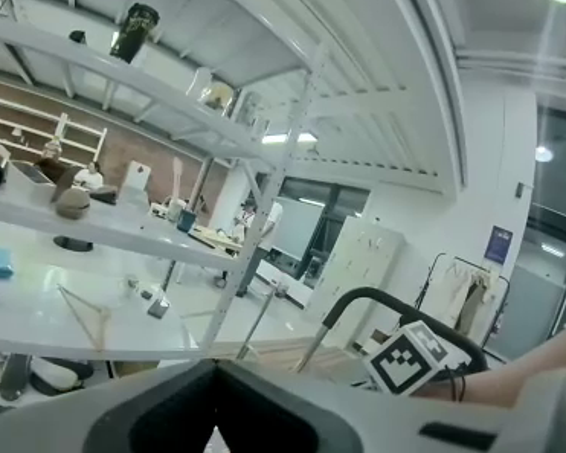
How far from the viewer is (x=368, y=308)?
327.4 centimetres

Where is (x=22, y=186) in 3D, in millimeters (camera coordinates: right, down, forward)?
(-606, -116, 322)

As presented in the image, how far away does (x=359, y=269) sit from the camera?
3451mm

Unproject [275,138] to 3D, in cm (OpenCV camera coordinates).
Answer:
(-7.6, -134.1, 346.4)

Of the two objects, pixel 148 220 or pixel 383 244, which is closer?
pixel 148 220

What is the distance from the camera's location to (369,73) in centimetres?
206.5

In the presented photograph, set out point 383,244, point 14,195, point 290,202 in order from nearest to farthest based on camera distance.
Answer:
point 14,195 → point 383,244 → point 290,202

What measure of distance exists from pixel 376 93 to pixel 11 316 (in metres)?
3.100

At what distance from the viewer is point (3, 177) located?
321mm

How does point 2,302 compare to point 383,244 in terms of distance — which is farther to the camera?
point 383,244

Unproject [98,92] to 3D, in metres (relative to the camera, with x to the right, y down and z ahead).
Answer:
(-0.666, -0.552, 0.636)

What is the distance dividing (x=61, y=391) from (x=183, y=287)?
7.781ft

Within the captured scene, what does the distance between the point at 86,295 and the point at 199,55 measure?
1278 millimetres

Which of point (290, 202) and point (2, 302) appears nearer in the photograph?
point (2, 302)

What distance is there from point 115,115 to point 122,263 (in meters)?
2.376

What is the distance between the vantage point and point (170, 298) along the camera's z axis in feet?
7.774

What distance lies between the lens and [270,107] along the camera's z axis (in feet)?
10.858

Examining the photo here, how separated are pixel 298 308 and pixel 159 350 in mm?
3727

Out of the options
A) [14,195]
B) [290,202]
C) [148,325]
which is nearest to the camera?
[14,195]

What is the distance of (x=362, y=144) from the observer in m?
3.509

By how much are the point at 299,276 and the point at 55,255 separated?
4.240 m

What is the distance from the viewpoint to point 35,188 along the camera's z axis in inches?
13.53

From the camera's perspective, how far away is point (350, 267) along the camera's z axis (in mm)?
3542
